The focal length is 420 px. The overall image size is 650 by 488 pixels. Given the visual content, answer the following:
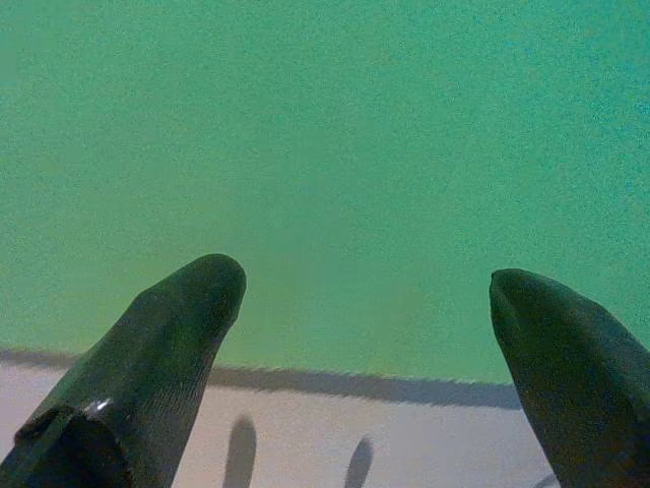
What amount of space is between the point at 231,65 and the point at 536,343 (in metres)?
0.110

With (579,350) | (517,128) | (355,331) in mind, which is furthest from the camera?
(355,331)

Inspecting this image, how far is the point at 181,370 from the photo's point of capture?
0.070 m

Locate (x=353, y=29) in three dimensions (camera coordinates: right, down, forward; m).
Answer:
(0.007, -0.063, 0.121)

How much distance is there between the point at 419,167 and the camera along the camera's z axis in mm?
151

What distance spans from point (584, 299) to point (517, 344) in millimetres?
16

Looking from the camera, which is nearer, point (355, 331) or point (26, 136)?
point (26, 136)

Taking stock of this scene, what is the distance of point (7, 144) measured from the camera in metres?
0.132

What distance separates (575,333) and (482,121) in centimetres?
9.3

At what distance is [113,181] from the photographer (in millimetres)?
142

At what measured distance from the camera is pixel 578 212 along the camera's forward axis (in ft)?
0.557

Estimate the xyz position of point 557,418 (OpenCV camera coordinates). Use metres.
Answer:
(0.040, 0.031, 0.073)

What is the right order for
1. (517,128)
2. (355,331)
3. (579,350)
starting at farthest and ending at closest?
(355,331)
(517,128)
(579,350)

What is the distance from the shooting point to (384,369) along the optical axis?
0.222 m

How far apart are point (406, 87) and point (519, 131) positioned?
0.045 metres

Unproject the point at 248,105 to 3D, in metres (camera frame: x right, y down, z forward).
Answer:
(-0.025, -0.044, 0.131)

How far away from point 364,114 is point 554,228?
3.84 inches

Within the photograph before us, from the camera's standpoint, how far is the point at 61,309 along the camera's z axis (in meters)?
0.175

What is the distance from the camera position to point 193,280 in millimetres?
82

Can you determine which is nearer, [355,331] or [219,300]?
[219,300]

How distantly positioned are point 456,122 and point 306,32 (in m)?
0.058

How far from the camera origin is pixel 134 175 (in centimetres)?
14.2
